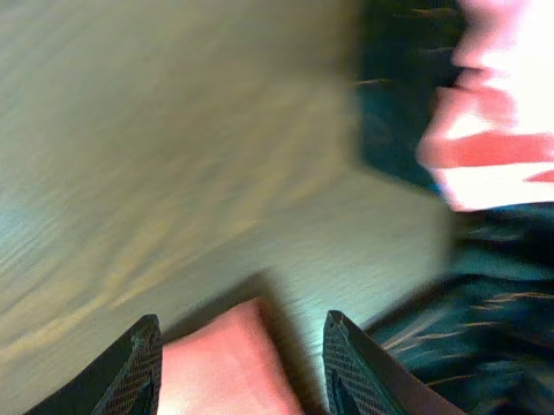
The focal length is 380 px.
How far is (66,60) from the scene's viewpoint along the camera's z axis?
268 millimetres

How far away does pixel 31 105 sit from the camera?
0.282 metres

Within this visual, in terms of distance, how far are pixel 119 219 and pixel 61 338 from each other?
0.119m

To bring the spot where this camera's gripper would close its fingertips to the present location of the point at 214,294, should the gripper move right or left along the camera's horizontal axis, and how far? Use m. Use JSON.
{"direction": "left", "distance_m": 0.032}

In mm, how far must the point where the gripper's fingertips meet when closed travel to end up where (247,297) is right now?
146

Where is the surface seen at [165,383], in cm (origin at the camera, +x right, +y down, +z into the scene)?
(-7.3, 11.5, 23.8)

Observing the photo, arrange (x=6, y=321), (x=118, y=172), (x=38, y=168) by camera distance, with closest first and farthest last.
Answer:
(x=118, y=172) < (x=38, y=168) < (x=6, y=321)

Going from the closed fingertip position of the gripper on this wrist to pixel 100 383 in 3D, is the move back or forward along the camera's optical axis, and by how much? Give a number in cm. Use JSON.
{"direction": "back", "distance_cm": 3.6}

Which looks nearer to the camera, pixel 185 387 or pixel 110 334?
pixel 185 387

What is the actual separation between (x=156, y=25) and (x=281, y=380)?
0.240 m

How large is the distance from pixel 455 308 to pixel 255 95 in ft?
0.526

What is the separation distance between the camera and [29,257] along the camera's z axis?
0.294 m

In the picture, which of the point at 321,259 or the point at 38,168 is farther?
the point at 38,168

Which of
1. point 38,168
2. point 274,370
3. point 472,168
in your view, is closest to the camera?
point 472,168

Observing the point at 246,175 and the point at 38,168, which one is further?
the point at 38,168

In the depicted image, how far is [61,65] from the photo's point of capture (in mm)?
270

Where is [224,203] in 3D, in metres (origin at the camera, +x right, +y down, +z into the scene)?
(-0.034, -0.003, 0.239)

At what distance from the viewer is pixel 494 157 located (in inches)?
5.99

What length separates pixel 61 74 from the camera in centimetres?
27.0

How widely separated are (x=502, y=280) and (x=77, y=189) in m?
0.278

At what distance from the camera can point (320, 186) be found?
220 mm

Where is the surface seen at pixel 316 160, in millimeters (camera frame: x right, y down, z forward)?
(22, -27, 220)

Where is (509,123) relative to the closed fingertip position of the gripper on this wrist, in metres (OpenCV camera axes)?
(0.099, -0.067, 0.059)

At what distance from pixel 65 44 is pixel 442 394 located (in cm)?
33.5

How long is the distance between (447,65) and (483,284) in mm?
108

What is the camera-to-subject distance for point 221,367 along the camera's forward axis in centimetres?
22.3

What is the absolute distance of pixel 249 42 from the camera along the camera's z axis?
0.741 feet
